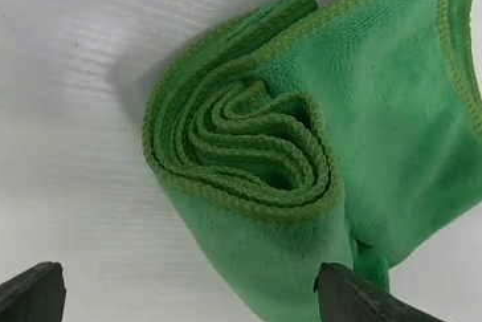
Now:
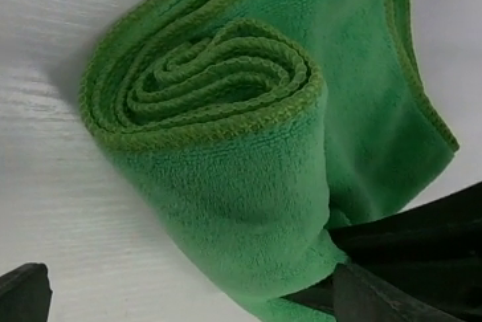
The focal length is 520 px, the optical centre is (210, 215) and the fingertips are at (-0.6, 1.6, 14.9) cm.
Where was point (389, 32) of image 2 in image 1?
[445, 57]
